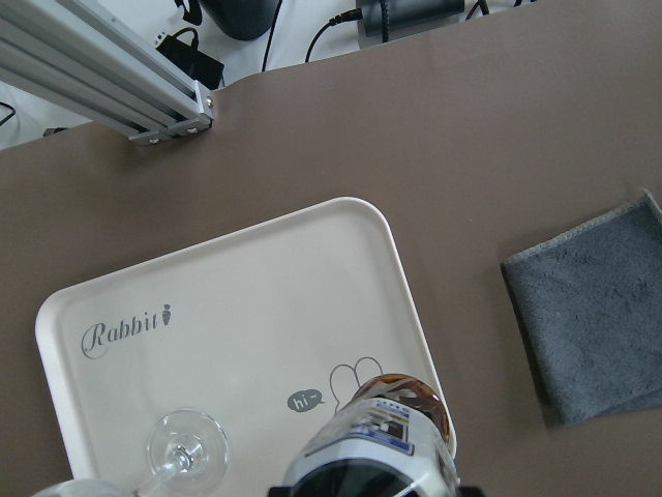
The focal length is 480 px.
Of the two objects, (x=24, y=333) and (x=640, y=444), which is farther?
(x=24, y=333)

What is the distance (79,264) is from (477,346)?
33.4cm

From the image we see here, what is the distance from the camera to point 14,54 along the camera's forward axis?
232 mm

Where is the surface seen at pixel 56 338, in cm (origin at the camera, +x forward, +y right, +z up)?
(40.5, -23.4, -7.7)

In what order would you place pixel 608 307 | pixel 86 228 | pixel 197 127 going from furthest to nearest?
1. pixel 86 228
2. pixel 197 127
3. pixel 608 307

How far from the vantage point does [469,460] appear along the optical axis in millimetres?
356

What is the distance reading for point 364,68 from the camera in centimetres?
37.4

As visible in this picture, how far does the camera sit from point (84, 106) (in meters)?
0.308

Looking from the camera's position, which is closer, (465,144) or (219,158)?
(465,144)

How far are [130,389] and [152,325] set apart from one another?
0.057m

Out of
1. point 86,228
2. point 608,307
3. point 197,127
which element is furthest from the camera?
point 86,228

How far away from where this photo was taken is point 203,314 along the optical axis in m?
0.390

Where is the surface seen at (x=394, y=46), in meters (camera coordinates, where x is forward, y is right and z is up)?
(0.371, 0.048, 0.156)

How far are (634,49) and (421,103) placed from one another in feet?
0.512

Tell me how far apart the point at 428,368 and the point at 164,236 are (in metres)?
0.236

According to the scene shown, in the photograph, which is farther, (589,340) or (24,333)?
(24,333)

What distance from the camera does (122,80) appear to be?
289 millimetres

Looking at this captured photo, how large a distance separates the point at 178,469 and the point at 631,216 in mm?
395

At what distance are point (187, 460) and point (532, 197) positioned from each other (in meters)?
0.339

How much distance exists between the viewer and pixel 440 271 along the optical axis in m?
0.363

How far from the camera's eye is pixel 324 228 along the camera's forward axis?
1.232 feet

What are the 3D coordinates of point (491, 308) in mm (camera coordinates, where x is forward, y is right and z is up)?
(357, 119, -46)

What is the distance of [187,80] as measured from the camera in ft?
1.170
